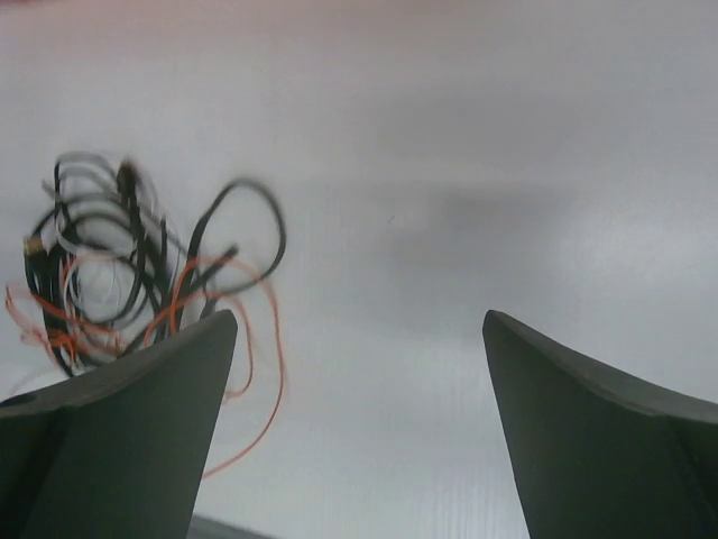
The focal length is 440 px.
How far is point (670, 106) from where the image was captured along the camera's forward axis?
22.4 cm

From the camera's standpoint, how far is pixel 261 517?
1.154 feet

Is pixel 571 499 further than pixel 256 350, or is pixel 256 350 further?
pixel 256 350

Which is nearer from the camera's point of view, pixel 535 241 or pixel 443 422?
pixel 535 241

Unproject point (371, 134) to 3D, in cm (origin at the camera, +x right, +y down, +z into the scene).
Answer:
(0.7, -9.0, 27.7)

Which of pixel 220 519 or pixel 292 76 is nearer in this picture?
pixel 292 76

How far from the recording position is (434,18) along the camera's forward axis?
10.07 inches

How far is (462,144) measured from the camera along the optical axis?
26.0 cm

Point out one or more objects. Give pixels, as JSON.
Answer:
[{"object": "cables", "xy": [136, 258]}]

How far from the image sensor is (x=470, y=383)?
279 millimetres

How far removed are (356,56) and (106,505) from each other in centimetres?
26.9

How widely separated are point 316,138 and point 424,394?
18.4cm

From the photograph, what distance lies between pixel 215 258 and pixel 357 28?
0.610ft

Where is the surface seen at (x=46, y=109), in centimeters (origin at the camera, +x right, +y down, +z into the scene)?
(-26.2, -13.9, 36.2)

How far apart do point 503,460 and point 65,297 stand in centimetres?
37.5

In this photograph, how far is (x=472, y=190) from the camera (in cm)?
26.2

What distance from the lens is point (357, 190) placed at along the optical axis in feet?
0.937

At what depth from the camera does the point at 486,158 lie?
25.7 centimetres
